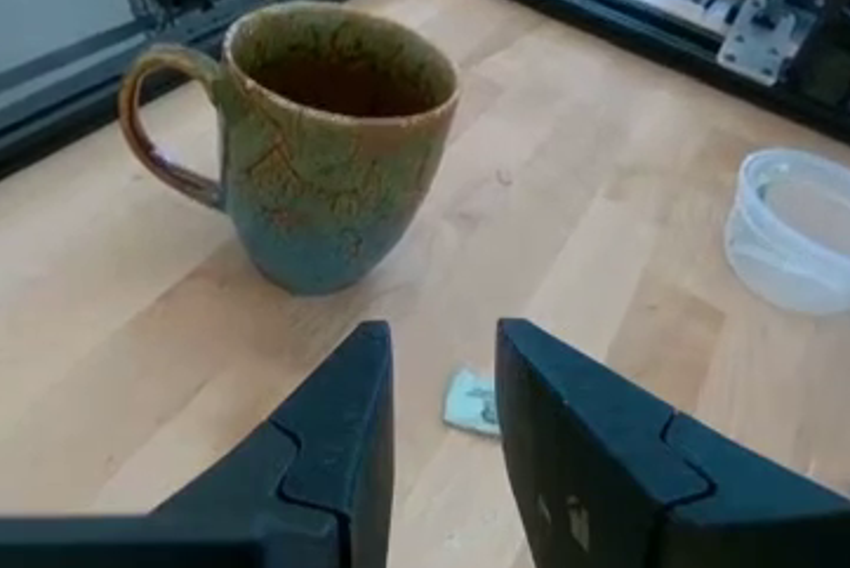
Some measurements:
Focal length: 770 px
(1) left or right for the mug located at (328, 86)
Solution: left
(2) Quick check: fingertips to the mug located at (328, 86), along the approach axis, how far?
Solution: 28.3 cm
